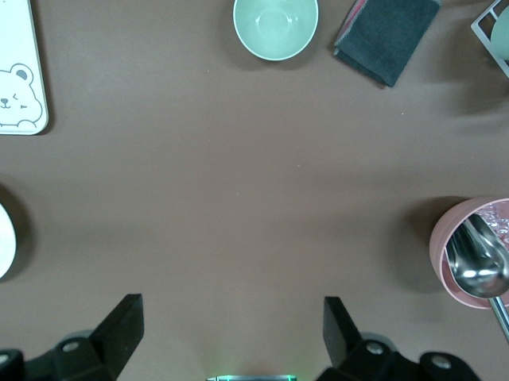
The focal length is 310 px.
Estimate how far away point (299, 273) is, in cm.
60.3
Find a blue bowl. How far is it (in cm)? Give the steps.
Position in the image: (274, 29)
Opposite edges: (235, 30), (315, 30)
Size in pixels = 315 - 235 = 80 px
Real size ~ 11.8 cm
Depth = focal length * real size / size in pixels = 310 * 11.8 / 80 = 45.7 cm
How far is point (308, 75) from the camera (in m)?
0.508
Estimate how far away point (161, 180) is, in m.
0.549
